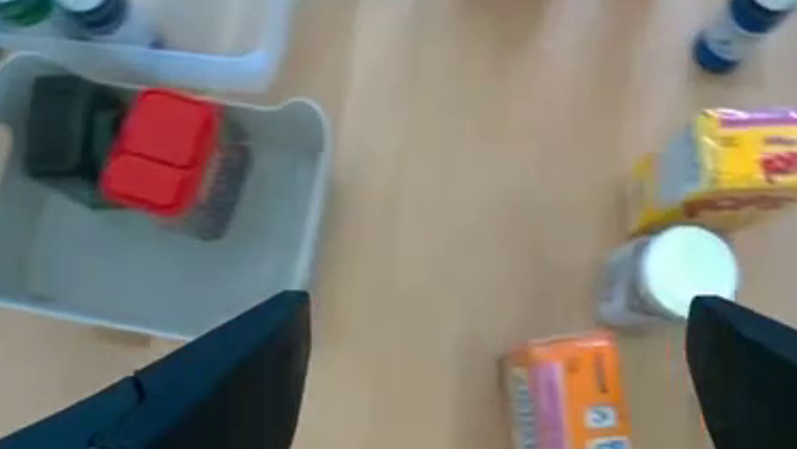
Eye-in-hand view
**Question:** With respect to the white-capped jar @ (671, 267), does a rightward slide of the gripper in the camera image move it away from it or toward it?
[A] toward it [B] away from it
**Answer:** A

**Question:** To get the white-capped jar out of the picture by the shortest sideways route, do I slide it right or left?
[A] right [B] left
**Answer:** A

